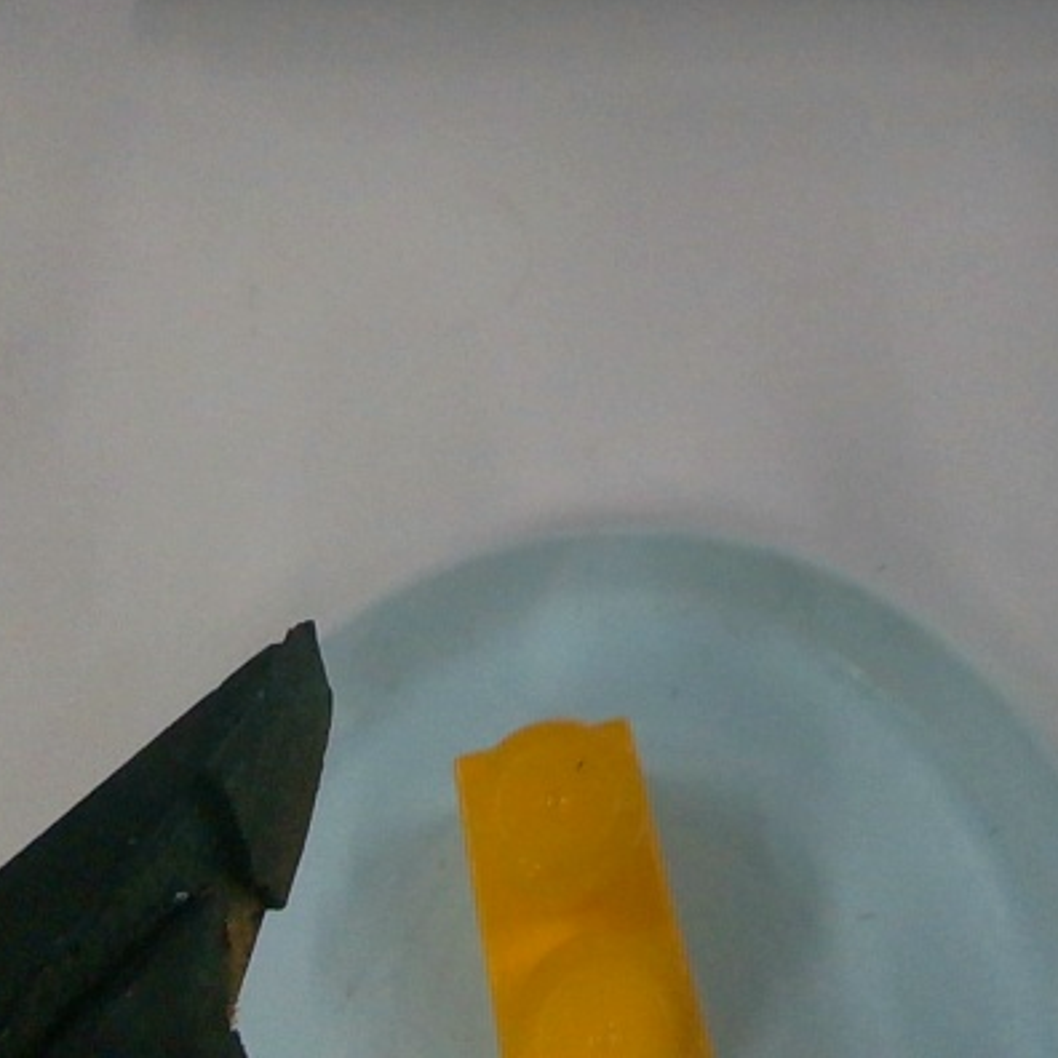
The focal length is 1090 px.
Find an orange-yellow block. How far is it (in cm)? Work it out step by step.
Position in the image: (581, 883)
Edges: (480, 917), (666, 882)
Size in pixels = sqrt((666 - 480)**2 + (917 - 882)**2) = 189 px
True size ~ 2.8 cm
Distance from the camera = focal length * true size / size in pixels = 1090 * 2.8 / 189 = 16.1 cm
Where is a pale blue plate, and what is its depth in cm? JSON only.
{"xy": [915, 712], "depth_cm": 22.2}
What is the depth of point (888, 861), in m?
0.210
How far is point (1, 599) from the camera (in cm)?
23.1
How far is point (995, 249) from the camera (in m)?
0.307
